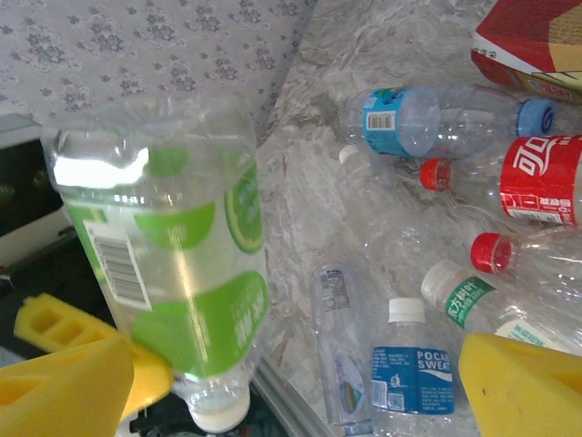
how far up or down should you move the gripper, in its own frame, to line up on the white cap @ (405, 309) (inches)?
down: 5.0 in
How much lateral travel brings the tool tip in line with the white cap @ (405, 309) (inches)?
right: 3.8 in
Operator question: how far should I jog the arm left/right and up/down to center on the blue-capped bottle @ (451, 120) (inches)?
right: 5.6 in; up: 0.7 in
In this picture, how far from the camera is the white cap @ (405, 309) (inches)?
about 11.9 in
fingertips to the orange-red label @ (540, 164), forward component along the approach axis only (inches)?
about 6.3 in
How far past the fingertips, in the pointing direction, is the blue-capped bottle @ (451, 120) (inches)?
about 9.9 in
